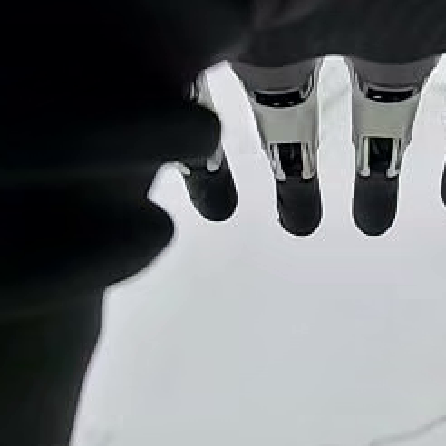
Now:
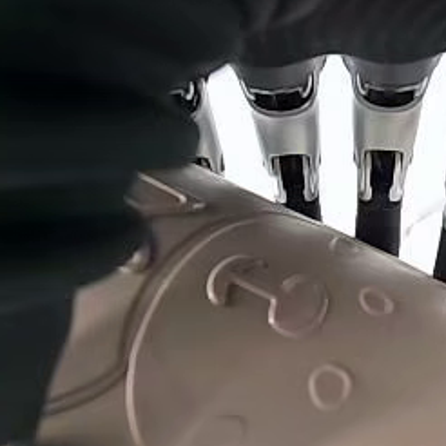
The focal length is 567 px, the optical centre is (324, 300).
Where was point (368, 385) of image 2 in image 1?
out of view
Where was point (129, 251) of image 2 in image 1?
on the gripper
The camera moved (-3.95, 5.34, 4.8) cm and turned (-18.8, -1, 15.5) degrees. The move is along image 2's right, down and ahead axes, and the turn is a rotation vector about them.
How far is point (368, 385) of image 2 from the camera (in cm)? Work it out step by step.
Match in image 1: out of view, so can't triangulate
Estimated depth: about 8.2 cm
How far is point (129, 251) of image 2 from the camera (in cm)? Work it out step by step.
Match in image 1: it moves with the camera, so can't triangulate
Estimated depth: about 6.4 cm
